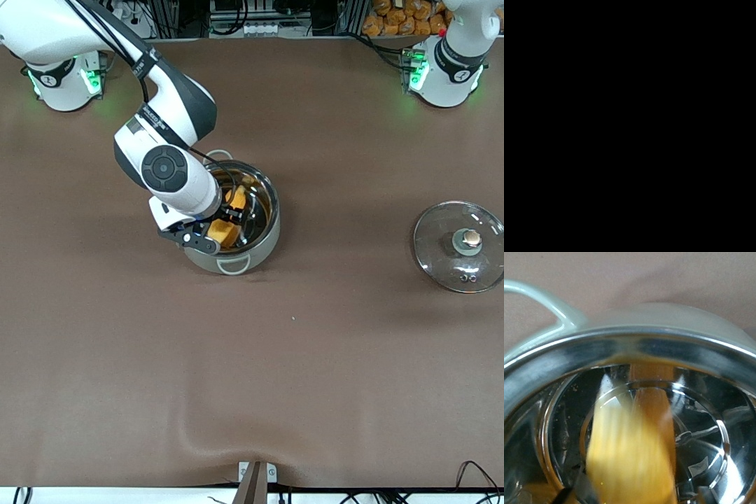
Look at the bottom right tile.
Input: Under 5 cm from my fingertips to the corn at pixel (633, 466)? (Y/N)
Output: Y.
